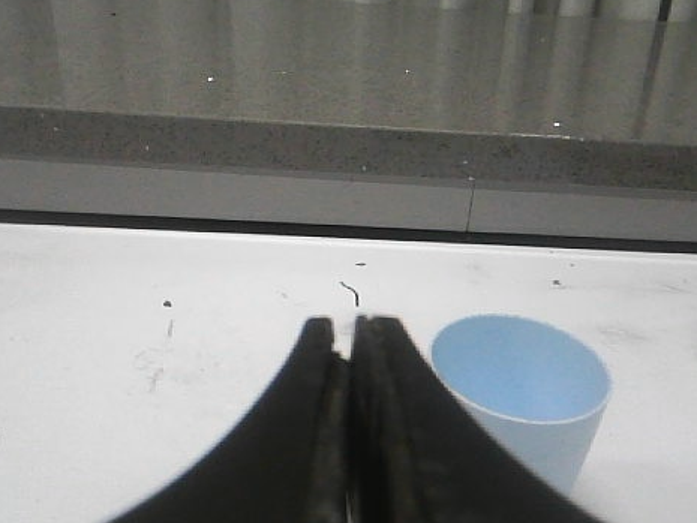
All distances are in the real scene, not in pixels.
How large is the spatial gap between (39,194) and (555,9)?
0.862 metres

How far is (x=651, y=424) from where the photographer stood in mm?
414

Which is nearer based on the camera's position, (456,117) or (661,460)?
(661,460)

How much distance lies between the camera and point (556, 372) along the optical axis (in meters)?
0.342

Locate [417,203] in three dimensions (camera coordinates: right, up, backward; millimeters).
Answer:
(56, 47, -589)

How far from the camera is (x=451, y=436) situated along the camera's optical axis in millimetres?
86

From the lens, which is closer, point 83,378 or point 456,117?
point 83,378

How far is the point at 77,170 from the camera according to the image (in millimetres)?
576

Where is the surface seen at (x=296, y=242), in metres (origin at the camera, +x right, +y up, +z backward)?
(-0.042, 0.016, -0.587)

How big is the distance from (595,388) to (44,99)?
18.05 inches

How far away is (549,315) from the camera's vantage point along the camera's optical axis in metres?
0.510

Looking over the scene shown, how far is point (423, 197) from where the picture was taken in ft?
1.926

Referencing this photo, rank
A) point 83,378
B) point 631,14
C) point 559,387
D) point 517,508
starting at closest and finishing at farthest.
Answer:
point 517,508, point 559,387, point 83,378, point 631,14

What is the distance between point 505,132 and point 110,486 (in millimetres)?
371

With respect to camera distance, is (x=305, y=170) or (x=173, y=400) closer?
(x=173, y=400)

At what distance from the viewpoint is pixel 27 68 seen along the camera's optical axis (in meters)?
0.647

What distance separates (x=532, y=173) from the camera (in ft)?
1.879

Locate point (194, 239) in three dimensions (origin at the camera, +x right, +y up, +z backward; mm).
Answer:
(-122, 18, -582)

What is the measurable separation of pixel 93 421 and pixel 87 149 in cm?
25.1

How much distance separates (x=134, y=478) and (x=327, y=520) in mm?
315

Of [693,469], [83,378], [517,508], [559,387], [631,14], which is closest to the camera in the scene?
[517,508]

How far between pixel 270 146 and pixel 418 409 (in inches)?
19.22

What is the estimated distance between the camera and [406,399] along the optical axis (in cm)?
9.5
